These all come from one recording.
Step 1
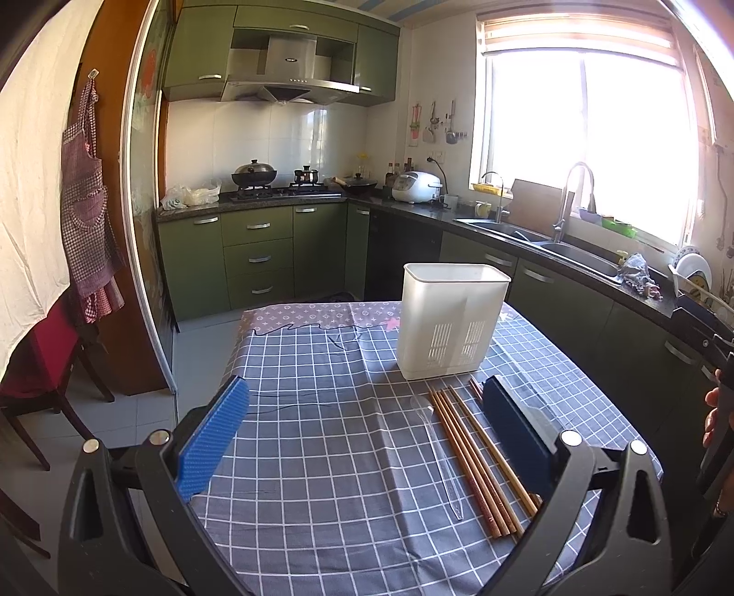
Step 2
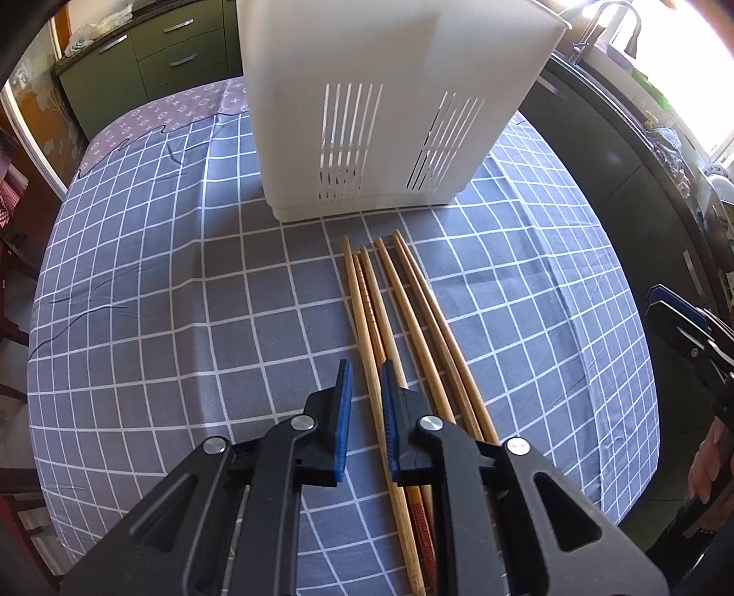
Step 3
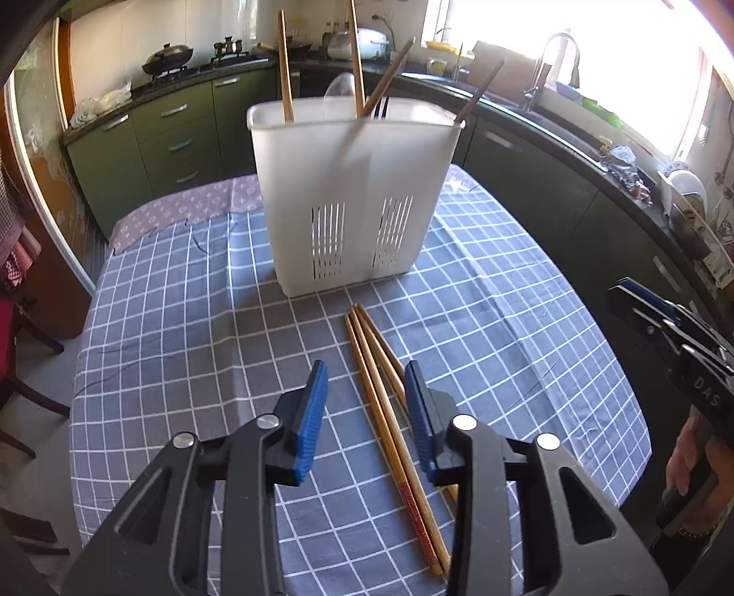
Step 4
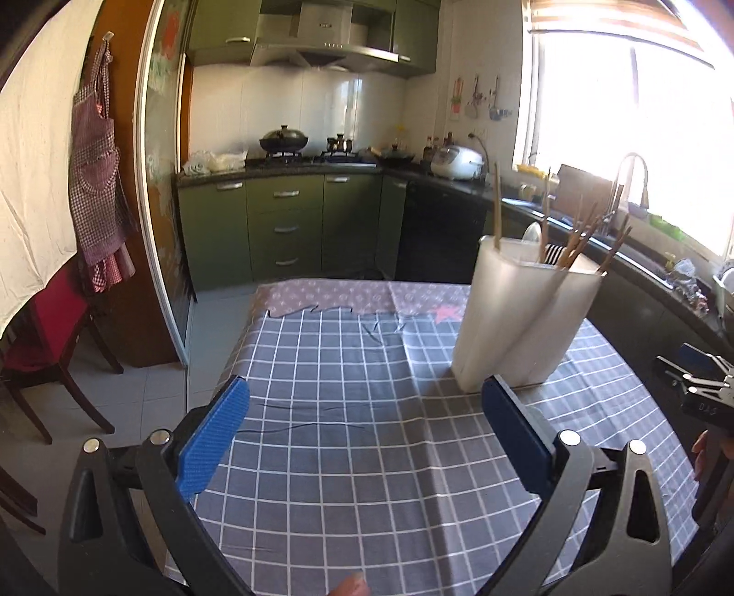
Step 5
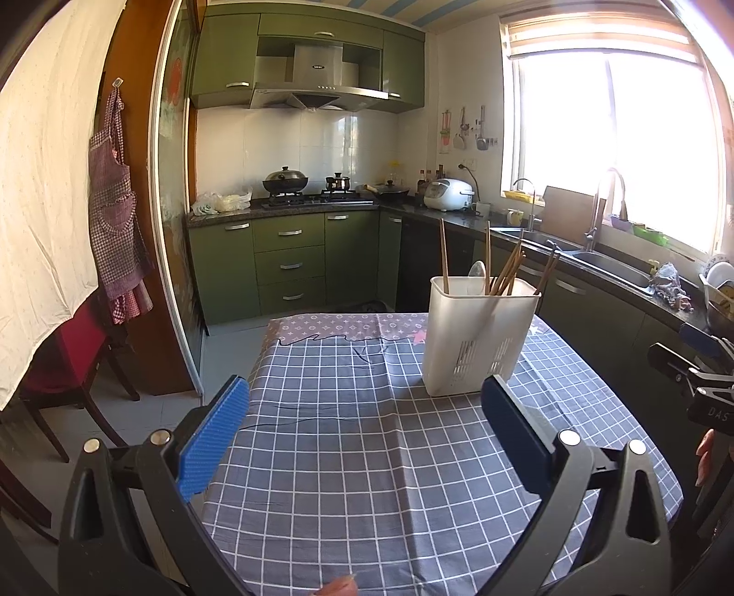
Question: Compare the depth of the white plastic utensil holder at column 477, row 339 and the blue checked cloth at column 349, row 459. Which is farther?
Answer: The white plastic utensil holder

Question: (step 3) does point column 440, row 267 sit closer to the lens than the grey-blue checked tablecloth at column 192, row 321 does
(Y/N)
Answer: N

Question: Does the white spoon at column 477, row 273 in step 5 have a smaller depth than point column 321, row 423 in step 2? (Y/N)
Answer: N

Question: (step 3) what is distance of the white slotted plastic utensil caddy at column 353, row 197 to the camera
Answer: 18.1 cm

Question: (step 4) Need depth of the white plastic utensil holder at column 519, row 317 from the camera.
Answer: 22.4 cm

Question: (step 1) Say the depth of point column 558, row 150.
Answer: 112.6 cm

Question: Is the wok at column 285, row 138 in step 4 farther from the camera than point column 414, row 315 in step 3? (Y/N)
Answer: Y

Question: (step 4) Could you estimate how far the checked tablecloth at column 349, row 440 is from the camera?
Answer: 22.8 cm

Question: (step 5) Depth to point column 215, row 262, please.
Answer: 153.3 cm

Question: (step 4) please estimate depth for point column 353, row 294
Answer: 44.6 cm

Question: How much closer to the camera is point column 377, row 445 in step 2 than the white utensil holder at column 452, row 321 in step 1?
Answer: 22.1 cm

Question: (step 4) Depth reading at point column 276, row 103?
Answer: 158.7 cm

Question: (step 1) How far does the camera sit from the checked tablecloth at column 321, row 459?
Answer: 26.6 cm

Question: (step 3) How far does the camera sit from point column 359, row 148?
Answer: 15.1 cm

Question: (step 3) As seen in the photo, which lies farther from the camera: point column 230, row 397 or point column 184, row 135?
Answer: Point column 184, row 135

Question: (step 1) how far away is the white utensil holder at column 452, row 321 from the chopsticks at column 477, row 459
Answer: 17.6 cm

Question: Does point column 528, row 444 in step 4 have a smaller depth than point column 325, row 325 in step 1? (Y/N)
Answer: Y

